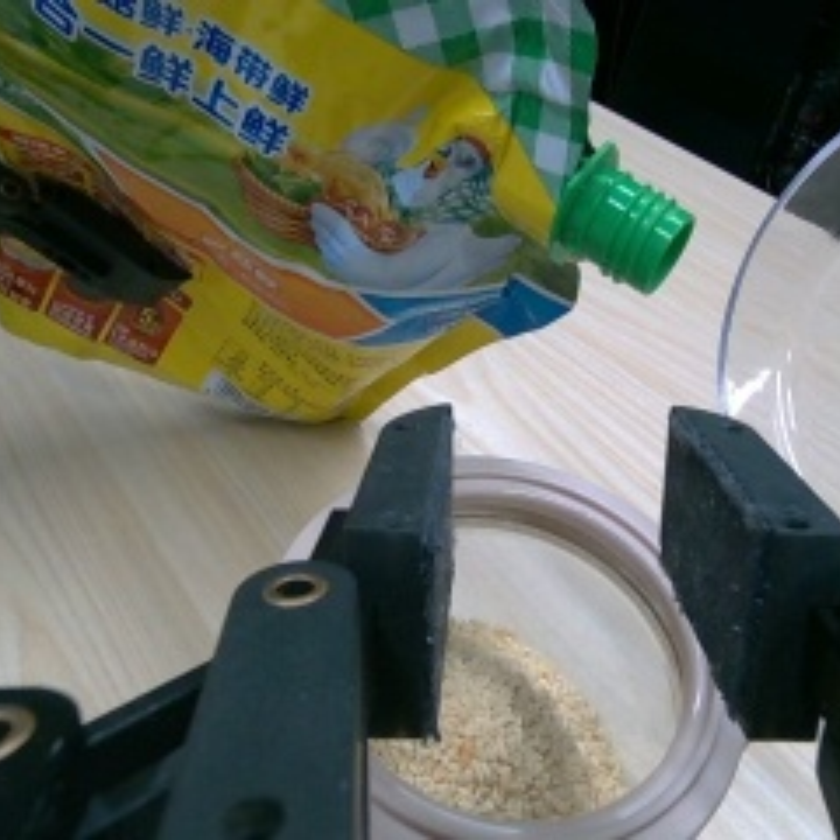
**Question:** If this photo is mirrored horizontally, which side of the cartoon chicken will the green ribbed spout cap at (624, 229) be on, right or left?
**Answer:** Left.

**Question:** Suppose a robot must pull the green ribbed spout cap at (624, 229), not push it, so it ends up further off-centre in the image. Which side of the green ribbed spout cap at (624, 229) should the gripper hold, left or right?
**Answer:** Right.

